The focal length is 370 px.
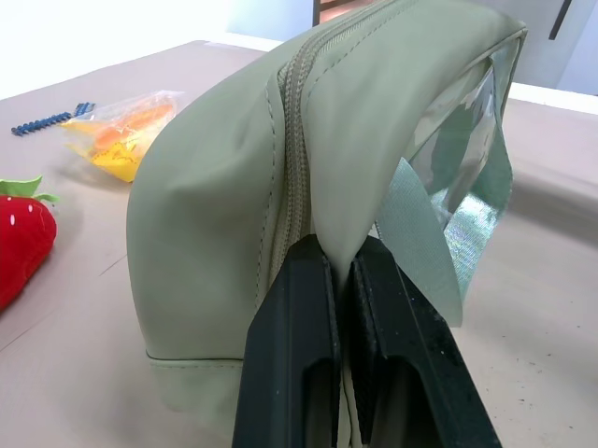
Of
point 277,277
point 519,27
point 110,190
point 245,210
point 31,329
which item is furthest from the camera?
point 110,190

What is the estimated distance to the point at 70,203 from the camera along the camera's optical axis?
0.323m

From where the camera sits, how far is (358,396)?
0.226ft

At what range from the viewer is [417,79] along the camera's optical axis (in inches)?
3.41

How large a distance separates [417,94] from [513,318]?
201mm

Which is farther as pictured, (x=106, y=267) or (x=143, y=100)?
(x=143, y=100)

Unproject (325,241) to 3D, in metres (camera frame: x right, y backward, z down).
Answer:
(0.006, -0.079, 0.003)

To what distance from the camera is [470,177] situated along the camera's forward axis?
19.2 centimetres

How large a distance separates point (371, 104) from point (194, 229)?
0.184 ft

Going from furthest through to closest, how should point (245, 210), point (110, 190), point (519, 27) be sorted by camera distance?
point (110, 190) → point (519, 27) → point (245, 210)

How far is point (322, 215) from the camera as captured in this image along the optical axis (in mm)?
80

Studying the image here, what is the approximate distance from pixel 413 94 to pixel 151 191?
0.236ft

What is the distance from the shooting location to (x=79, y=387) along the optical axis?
0.192 metres

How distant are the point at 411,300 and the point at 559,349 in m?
0.206

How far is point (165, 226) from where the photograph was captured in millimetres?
102

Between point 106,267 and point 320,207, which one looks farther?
point 106,267

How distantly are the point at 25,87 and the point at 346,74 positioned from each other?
70.8 cm

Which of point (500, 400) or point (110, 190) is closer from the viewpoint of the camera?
point (500, 400)

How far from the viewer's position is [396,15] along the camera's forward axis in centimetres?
11.3

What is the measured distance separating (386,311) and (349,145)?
0.116 feet

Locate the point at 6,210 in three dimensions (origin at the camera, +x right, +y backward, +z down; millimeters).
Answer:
(-191, -236, -10)

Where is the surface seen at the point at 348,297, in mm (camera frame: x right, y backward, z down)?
(10, -74, 14)

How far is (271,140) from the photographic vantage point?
0.290 feet
